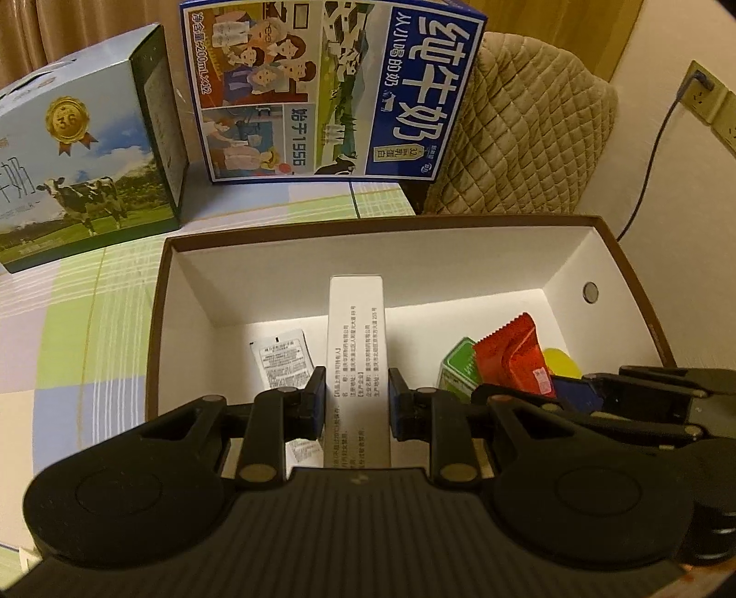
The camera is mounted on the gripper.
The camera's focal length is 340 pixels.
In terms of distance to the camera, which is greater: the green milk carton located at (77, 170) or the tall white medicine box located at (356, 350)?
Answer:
The green milk carton
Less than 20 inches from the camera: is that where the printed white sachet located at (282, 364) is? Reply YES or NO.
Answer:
YES
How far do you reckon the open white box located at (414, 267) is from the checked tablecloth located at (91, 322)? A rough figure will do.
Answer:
12 inches
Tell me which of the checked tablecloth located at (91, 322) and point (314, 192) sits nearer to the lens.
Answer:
The checked tablecloth located at (91, 322)
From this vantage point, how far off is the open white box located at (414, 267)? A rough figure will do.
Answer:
10 inches
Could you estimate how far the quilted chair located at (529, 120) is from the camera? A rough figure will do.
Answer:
16 inches
